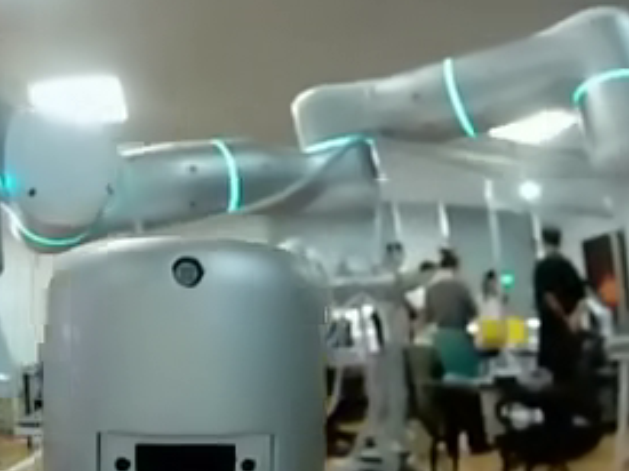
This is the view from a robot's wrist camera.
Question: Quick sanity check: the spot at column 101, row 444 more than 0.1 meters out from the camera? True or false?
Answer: false

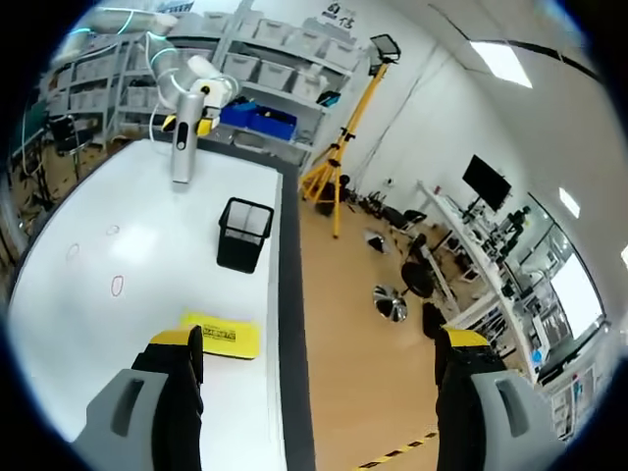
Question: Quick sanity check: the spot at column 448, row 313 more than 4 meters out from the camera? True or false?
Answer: false

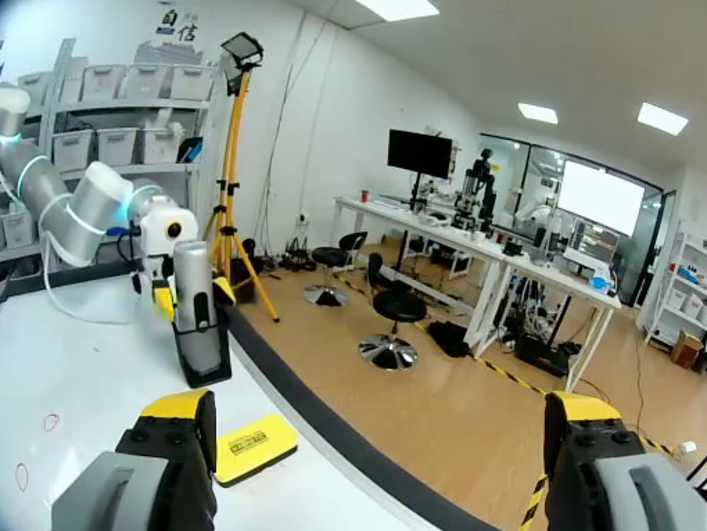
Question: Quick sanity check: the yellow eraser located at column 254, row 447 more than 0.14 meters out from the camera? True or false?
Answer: true

